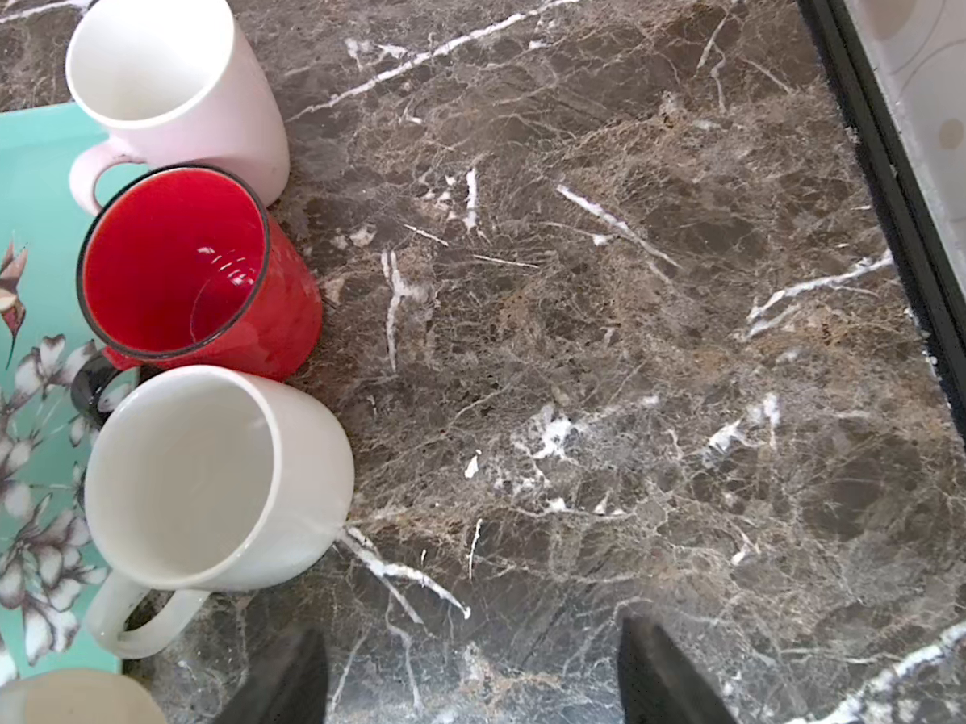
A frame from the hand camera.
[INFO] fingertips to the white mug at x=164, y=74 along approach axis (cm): 25.4
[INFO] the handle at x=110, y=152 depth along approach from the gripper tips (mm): 203
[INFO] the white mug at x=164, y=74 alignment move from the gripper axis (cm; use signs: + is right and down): (-16.6, -7.8)
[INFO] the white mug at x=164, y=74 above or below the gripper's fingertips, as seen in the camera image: above
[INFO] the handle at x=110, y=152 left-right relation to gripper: left
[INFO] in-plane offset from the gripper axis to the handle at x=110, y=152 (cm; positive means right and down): (-17.3, -4.8)
